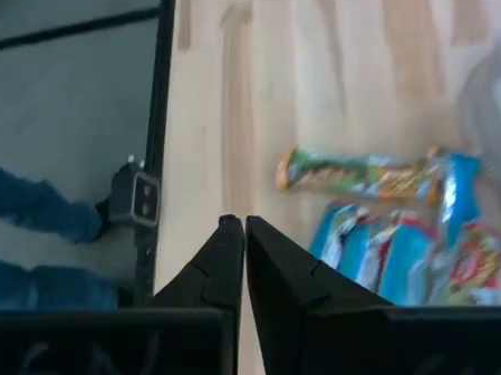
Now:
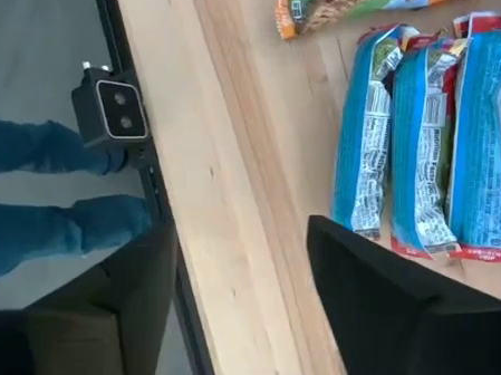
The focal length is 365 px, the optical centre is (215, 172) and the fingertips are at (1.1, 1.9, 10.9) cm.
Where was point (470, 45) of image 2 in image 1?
[397, 232]
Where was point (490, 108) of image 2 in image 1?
[405, 277]
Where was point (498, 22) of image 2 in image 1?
[416, 223]
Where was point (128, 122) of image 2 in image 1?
[147, 209]
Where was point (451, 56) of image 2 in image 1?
[384, 235]
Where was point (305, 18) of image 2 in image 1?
[296, 179]
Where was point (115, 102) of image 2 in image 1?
[143, 193]
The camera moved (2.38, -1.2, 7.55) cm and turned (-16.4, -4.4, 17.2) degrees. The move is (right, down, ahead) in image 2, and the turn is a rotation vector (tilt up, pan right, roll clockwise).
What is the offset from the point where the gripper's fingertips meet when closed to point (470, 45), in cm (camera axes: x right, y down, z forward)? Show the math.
In image 1: (397, 232)
Lens distortion: small
Corrected for the turn = (397, 232) rotated by (16.4, 4.4, -17.2) degrees = (431, 64)
Disparity in x = 431 - 470 = -39 px
Pixels from centre = 431 - 215 = 216 px
Depth = (focal length * move right - pixels from centre * move ahead) / disparity = (365 * 2.38 - 216 * 7.55) / (-39) = (868.7 - 1630.8) / (-39) = -762.1 / (-39) = 19.5 cm
Right of the camera ≈ 13.8 cm
Down from the camera ≈ -6.9 cm
Offset = (right, down, depth) - fingertips = (13.8, -6.9, 19.5) - (1.1, 1.9, 10.9) = (12.7, -8.8, 8.6) cm
Between the fingers? no
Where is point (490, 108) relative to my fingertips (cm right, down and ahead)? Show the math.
In image 1: (405, 277)
Lens distortion: small
Corrected for the turn = (405, 277) rotated by (16.4, 4.4, -17.2) degrees = (446, 107)
Disparity in x = 446 - 490 = -44 px
Pixels from centre = 446 - 215 = 231 px
Depth = (focal length * move right - pixels from centre * move ahead) / disparity = (365 * 2.38 - 231 * 7.55) / (-44) = (868.7 - 1744.05) / (-44) = -875.35 / (-44) = 19.9 cm
Right of the camera ≈ 15.2 cm
Down from the camera ≈ -3.5 cm
Offset = (right, down, depth) - fingertips = (15.2, -3.5, 19.9) - (1.1, 1.9, 10.9) = (14.1, -5.4, 9.0) cm
Between the fingers? no
